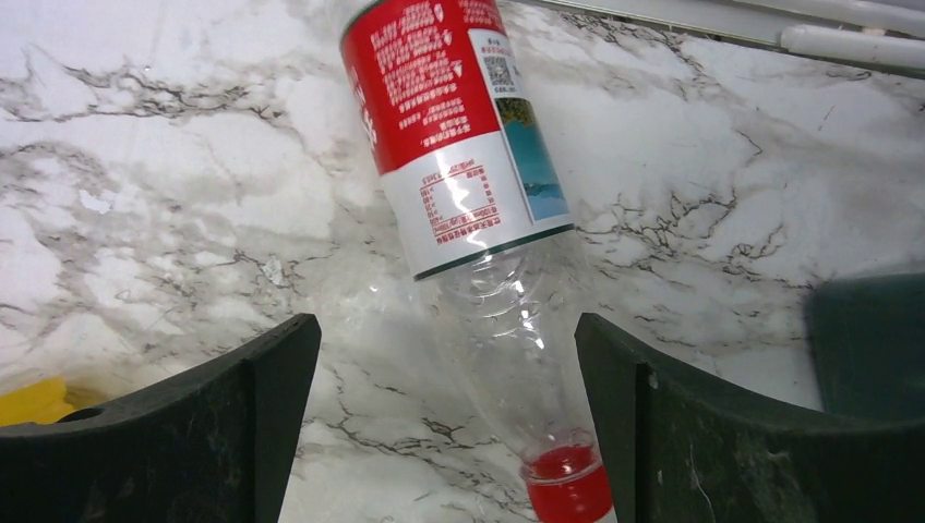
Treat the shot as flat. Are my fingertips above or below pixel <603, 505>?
above
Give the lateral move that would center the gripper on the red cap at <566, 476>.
0.042 m right
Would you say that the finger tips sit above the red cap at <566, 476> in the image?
yes
